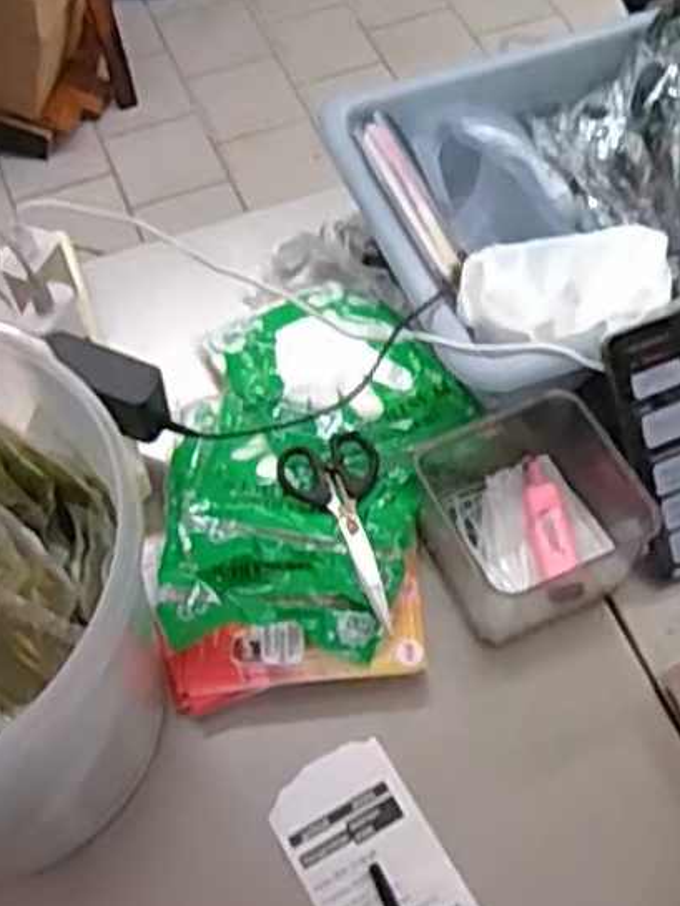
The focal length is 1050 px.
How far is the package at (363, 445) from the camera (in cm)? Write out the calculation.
Edges: (323, 289), (178, 652)
Real span ~ 26.4 cm
Apparent span = sqrt((323 - 178)**2 + (652 - 289)**2) = 391 px
Distance = focal length * real span / apparent span = 1050 * 26.4 / 391 = 70.9 cm
